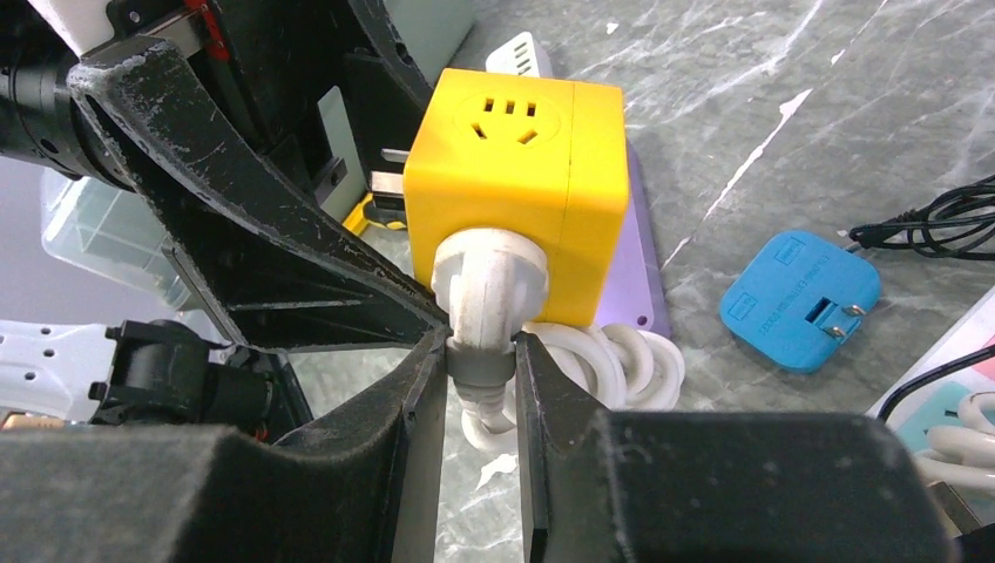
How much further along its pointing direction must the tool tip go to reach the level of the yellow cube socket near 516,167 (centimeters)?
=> 2.6
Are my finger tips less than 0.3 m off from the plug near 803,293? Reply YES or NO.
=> YES
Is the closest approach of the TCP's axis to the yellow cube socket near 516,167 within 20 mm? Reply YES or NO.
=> NO
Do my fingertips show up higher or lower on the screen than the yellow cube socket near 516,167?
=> lower
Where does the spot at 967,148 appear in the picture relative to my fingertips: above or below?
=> above
